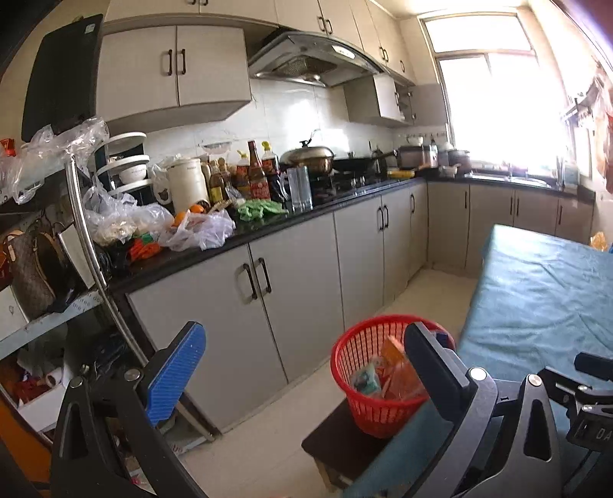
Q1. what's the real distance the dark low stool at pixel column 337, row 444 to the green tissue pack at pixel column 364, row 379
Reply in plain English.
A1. Close to 15.7 cm.

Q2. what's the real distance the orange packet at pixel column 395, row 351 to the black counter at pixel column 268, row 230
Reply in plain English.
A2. Close to 51.8 cm.

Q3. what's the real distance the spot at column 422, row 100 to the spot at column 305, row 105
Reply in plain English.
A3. Close to 127.5 cm.

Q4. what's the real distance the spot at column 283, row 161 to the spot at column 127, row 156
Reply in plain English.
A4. Close to 74.2 cm.

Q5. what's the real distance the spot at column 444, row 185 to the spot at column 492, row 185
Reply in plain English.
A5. Close to 39.2 cm.

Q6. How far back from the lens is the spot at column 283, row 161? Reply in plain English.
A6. Its depth is about 107.0 cm.

